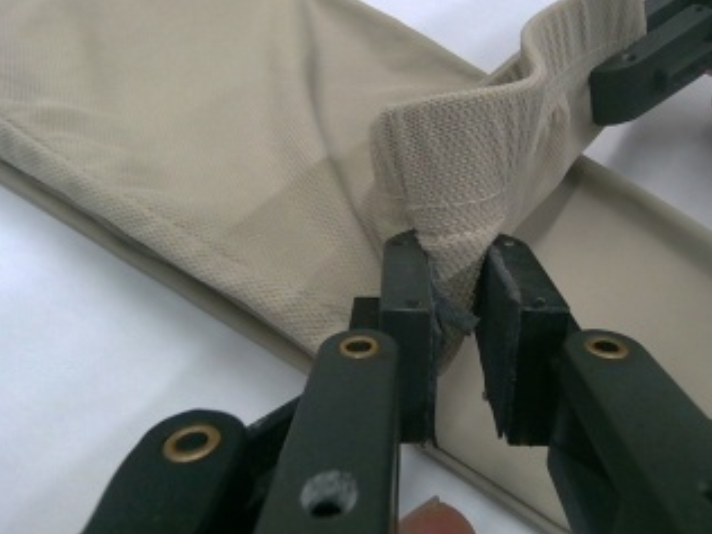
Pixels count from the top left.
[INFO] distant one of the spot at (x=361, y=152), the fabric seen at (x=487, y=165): spot at (x=361, y=152)
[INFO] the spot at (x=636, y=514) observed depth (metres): 0.048
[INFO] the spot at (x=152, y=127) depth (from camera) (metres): 0.186
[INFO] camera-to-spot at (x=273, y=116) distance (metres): 0.193
